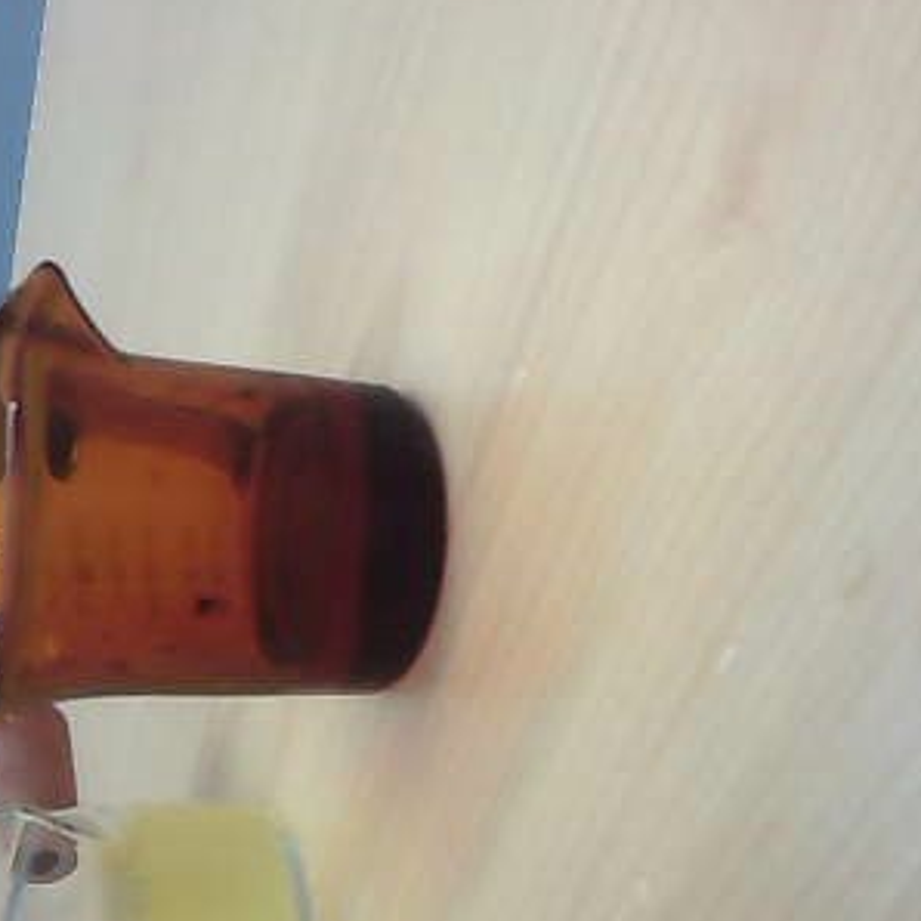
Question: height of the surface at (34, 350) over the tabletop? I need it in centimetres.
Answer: 5.8 centimeters.

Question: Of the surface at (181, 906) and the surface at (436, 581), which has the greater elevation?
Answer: The surface at (181, 906).

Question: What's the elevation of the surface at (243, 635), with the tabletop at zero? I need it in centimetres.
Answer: 2.8 centimeters.

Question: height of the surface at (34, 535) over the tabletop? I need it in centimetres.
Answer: 5.8 centimeters.

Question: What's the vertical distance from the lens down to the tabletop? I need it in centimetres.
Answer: 8.8 centimeters.

